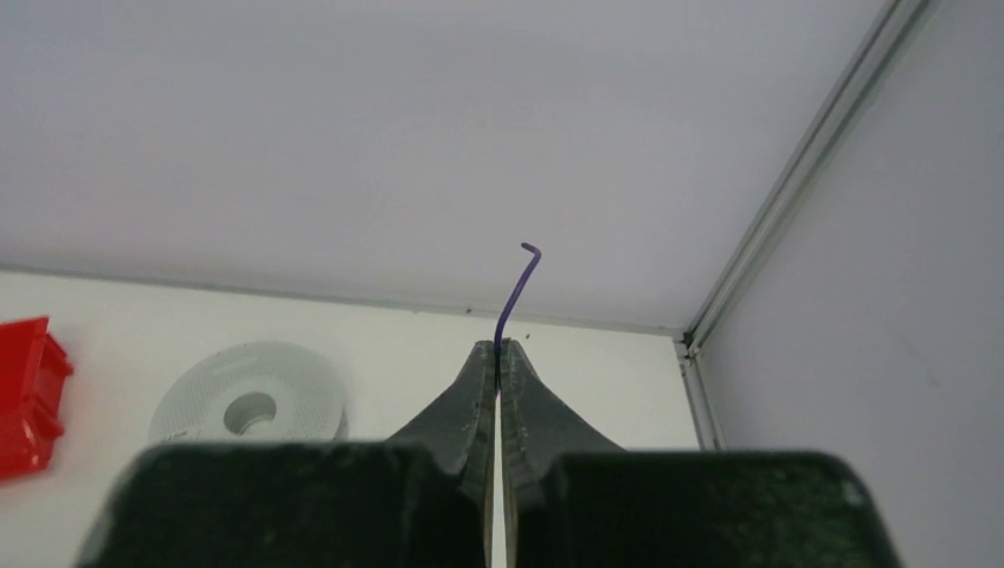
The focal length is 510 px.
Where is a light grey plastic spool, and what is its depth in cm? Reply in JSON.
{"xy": [263, 393], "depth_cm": 58.6}
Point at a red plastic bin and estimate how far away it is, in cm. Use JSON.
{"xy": [36, 367], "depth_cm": 56.3}
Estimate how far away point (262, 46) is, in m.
0.53
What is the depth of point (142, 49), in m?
0.53
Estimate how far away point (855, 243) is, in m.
0.54
